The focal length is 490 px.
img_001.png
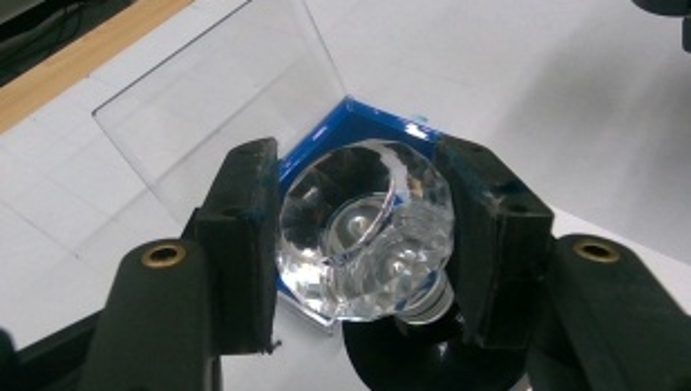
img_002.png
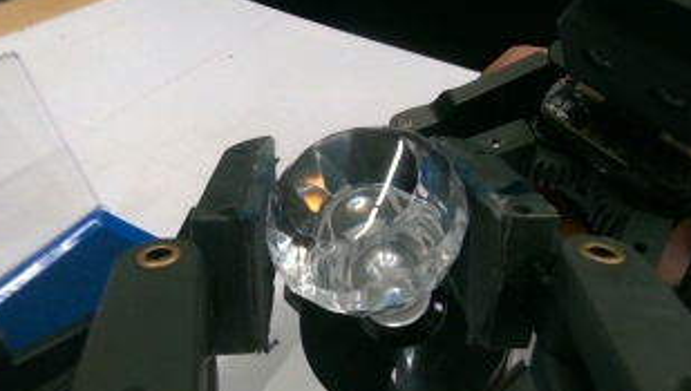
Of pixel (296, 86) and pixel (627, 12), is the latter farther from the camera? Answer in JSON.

{"answer": false}

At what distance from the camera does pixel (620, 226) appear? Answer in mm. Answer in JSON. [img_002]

{"answer_mm": 131}

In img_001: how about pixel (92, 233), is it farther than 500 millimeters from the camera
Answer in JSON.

{"answer": false}

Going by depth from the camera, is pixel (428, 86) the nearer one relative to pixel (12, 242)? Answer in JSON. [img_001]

{"answer": false}

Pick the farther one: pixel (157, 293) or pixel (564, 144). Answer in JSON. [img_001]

{"answer": "pixel (564, 144)"}

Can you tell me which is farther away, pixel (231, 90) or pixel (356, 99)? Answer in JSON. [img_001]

{"answer": "pixel (356, 99)"}

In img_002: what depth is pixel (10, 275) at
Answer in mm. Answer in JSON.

{"answer_mm": 210}

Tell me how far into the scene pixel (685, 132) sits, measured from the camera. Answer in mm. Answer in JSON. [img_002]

{"answer_mm": 126}

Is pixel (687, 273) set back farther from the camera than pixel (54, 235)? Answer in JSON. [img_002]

{"answer": false}

